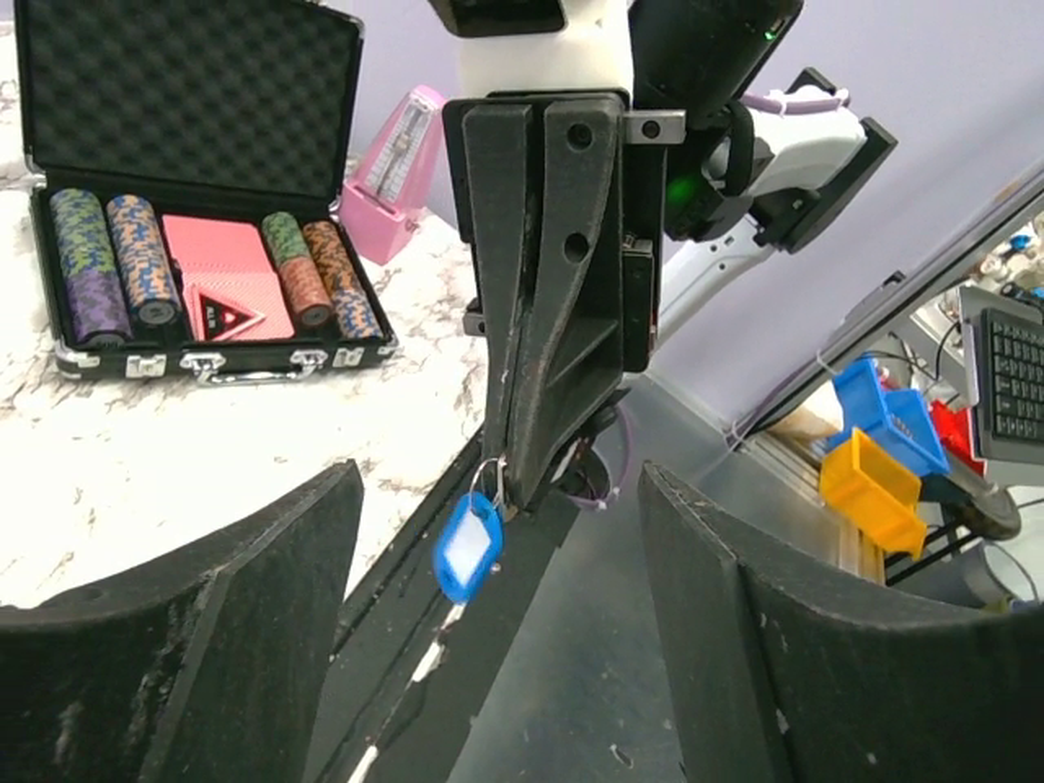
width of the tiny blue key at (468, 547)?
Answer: 0.7 inches
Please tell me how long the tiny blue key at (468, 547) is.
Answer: 1.2 inches
